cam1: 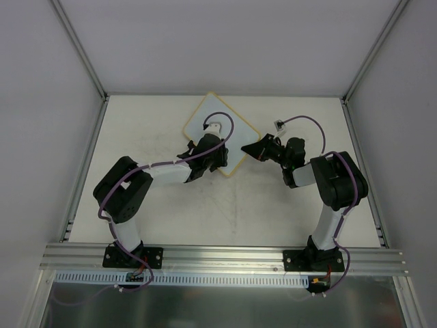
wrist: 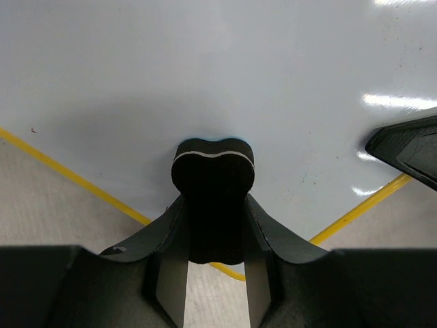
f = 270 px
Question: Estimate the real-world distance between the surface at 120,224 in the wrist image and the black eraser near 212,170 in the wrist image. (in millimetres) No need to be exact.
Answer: 94

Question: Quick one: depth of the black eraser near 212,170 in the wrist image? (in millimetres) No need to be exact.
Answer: 130

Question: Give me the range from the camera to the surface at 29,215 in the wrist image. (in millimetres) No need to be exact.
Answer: 172

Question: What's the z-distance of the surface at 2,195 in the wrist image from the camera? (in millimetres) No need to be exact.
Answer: 169

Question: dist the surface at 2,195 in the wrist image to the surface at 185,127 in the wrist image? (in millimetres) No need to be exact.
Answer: 124

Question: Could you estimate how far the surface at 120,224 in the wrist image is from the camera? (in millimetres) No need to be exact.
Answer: 186

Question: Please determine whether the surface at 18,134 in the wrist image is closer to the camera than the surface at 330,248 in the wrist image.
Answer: yes

